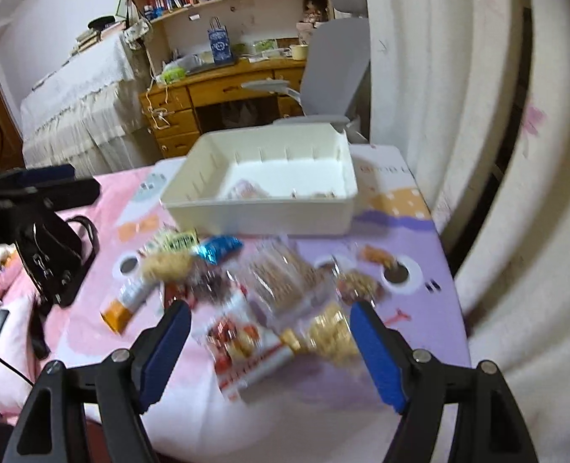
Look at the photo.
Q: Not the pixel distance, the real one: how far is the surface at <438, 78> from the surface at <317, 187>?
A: 0.310 m
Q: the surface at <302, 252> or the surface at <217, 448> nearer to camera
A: the surface at <217, 448>
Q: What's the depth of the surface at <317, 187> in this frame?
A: 0.498 m
